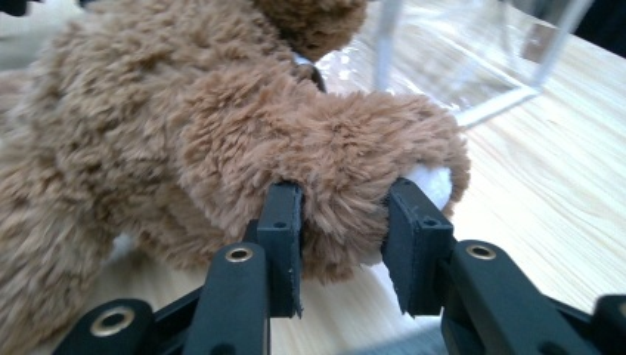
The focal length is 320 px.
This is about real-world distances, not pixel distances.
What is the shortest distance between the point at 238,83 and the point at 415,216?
73 mm

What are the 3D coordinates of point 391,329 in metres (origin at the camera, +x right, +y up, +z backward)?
(0.040, -0.077, -0.162)

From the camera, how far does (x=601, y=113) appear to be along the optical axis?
0.29 meters

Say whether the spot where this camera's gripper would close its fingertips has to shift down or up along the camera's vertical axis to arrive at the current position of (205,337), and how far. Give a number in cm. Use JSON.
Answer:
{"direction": "down", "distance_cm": 1.8}

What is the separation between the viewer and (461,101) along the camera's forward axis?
0.29 meters

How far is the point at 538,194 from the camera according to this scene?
0.740ft

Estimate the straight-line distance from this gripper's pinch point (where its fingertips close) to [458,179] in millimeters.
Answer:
43

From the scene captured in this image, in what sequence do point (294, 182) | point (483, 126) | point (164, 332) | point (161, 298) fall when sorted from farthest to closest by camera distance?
point (483, 126)
point (161, 298)
point (294, 182)
point (164, 332)

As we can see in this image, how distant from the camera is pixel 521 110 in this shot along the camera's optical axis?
29.0 cm

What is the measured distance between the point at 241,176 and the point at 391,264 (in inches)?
1.99

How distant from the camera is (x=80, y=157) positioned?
0.388ft

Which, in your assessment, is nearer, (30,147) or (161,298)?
(30,147)

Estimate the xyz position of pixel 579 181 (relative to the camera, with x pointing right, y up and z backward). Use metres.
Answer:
(0.198, -0.003, -0.236)

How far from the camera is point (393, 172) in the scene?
94mm

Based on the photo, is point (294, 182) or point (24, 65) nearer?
point (294, 182)

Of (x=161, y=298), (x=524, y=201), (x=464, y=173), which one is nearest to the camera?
(x=464, y=173)

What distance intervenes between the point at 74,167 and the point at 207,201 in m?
0.06

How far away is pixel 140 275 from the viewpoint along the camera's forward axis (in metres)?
0.17

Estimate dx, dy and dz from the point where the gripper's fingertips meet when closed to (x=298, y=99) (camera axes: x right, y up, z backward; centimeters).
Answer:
(-1.4, 3.4, -0.1)

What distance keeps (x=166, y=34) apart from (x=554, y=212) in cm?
25.4

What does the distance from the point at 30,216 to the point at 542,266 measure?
253mm

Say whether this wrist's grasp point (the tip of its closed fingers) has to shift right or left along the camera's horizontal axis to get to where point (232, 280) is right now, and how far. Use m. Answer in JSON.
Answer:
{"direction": "left", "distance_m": 0.024}

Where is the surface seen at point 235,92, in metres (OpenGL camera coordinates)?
(-0.026, 0.029, -0.109)

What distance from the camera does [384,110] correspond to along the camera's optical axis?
0.338 feet

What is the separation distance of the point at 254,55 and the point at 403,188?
83mm

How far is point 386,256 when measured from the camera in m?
0.10

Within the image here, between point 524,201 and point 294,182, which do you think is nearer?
point 294,182
